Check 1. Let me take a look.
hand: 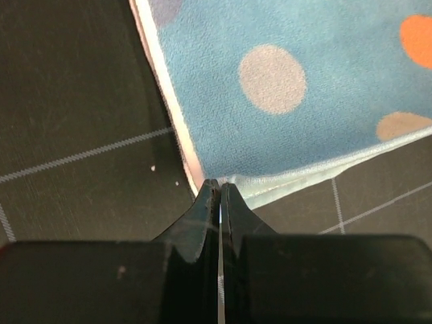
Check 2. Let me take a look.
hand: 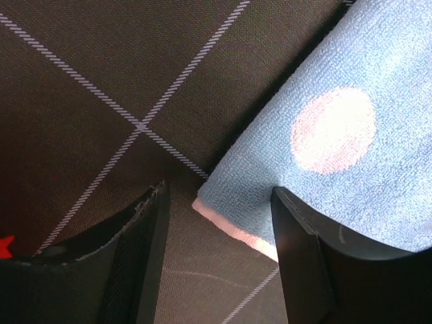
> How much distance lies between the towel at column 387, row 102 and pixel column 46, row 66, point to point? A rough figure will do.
about 157 millimeters
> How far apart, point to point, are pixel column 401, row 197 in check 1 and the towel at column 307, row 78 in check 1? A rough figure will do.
about 138 millimeters
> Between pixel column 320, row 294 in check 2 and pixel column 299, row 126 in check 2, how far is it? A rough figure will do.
about 83 millimeters
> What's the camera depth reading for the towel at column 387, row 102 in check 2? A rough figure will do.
about 146 millimeters
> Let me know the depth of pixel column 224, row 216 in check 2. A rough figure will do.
about 159 millimeters
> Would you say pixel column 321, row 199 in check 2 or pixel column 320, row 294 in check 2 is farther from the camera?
pixel column 321, row 199 in check 2
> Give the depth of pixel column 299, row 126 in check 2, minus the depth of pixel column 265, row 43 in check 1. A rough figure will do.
-51 millimeters
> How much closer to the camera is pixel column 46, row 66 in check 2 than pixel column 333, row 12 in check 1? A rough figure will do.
65 millimeters
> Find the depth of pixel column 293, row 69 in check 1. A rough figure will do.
about 199 millimeters
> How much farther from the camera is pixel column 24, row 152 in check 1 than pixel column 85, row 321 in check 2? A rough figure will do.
110 millimeters
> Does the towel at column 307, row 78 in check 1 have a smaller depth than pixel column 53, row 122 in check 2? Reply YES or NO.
NO
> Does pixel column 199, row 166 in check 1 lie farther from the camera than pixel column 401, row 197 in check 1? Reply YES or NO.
NO
